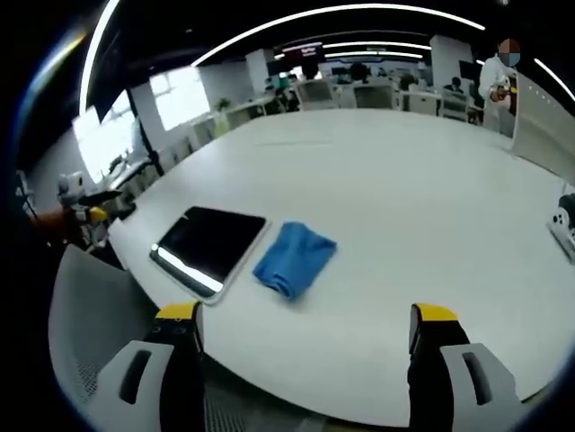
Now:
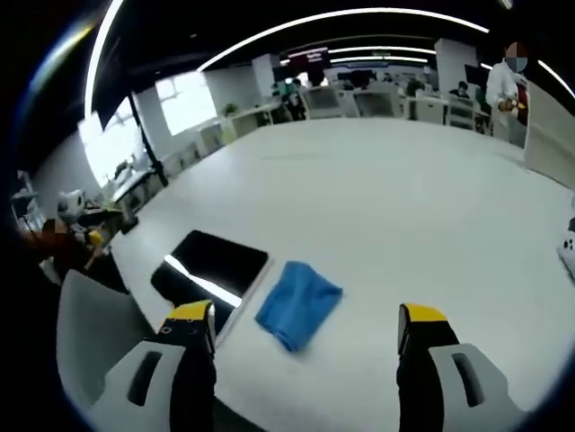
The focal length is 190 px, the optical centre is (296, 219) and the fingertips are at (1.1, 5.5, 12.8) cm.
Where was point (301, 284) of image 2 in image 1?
[297, 238]
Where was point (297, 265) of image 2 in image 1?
[293, 224]
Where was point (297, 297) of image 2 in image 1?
[293, 248]
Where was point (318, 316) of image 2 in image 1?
[314, 266]
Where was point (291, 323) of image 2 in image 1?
[288, 269]
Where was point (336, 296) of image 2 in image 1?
[331, 249]
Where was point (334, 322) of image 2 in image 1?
[330, 272]
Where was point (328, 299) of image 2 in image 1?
[323, 251]
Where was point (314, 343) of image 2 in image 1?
[310, 291]
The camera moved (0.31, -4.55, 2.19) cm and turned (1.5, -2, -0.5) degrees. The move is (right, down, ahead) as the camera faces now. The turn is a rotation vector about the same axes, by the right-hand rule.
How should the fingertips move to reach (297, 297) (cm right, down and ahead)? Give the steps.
Same point in image 1: (293, 248)
Lens distortion: too large to triangulate
Depth: about 19.5 cm
Right of the camera: about 0.2 cm
Down from the camera: about 8.4 cm
Offset = (right, down, depth) - fingertips = (0.2, 8.4, 19.5) - (1.1, 5.5, 12.8) = (-0.9, 2.9, 6.7) cm
Between the fingers? no
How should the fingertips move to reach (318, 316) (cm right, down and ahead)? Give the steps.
Same point in image 1: (314, 266)
Lens distortion: too large to triangulate
Depth: about 19.1 cm
Right of the camera: about 2.5 cm
Down from the camera: about 10.7 cm
Offset = (right, down, depth) - fingertips = (2.5, 10.7, 19.1) - (1.1, 5.5, 12.8) = (1.4, 5.2, 6.3) cm
Between the fingers? no
